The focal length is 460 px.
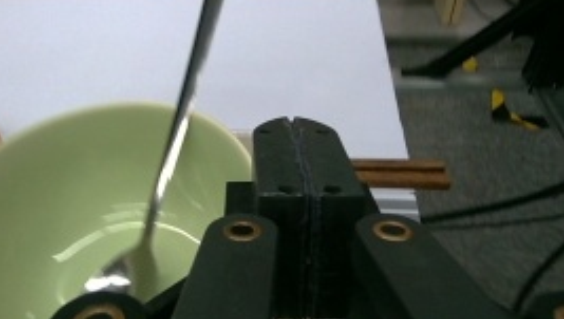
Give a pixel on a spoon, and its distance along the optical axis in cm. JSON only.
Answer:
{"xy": [176, 129], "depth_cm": 18.9}

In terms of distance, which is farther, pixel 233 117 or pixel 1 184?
pixel 233 117

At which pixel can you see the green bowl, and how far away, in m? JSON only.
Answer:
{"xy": [5, 201], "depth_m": 0.183}

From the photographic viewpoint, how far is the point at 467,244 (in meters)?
0.956

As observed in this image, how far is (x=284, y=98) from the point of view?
0.304 metres

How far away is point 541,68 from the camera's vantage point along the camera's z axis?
1.263m

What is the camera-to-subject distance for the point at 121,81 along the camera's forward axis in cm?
32.2

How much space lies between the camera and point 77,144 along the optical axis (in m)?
0.199

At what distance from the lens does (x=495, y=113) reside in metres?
1.224

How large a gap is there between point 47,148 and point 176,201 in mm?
61

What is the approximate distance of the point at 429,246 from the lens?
0.224 feet

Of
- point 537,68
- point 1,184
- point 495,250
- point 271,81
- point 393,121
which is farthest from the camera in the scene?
point 537,68

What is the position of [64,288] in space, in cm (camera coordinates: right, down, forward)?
(-9.4, 5.5, 19.5)

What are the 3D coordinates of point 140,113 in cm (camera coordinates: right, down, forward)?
(-6.3, -2.1, 19.8)

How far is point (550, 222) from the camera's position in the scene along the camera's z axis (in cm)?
99.0

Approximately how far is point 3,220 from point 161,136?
0.239 feet

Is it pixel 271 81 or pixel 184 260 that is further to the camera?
pixel 271 81

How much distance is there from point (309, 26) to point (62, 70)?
0.197 meters

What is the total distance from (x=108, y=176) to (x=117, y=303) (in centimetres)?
16.3
